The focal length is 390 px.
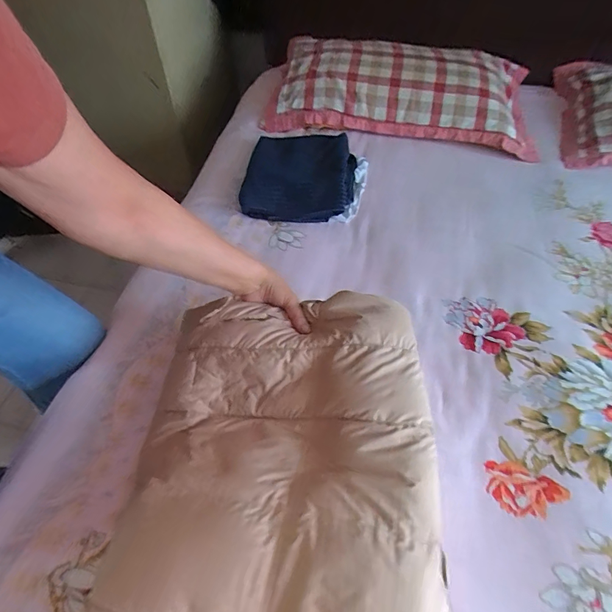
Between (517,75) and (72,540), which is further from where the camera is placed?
(517,75)

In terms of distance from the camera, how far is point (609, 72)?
1091 millimetres

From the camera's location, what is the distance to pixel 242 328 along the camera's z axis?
56.4 centimetres

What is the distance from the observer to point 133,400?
624 millimetres

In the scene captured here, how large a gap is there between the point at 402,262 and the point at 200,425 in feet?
1.558

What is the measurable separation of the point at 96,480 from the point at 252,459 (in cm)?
25.1

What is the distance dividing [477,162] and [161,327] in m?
0.889

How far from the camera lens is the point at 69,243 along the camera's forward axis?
1386 mm

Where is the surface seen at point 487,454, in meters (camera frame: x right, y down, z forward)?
(0.268, 0.219, 0.573)

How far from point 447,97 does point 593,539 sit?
1.005 meters

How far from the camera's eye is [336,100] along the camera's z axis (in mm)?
1040

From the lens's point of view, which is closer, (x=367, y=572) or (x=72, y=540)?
(x=367, y=572)

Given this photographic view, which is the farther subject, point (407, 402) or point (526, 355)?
point (526, 355)

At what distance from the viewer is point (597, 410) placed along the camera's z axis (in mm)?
601

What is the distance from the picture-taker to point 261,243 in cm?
84.6

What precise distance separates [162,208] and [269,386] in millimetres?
264

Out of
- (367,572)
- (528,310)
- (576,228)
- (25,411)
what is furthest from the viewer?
(25,411)

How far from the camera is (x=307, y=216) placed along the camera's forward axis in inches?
34.77

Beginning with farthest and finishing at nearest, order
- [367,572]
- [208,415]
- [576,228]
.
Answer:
1. [576,228]
2. [208,415]
3. [367,572]

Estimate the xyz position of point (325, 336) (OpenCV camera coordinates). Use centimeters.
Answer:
(2.8, 4.3, 54.3)

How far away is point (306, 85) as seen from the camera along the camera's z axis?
1.075 m

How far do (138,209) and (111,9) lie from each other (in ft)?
3.674

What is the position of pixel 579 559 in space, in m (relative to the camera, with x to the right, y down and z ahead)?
(0.341, 0.316, 0.483)
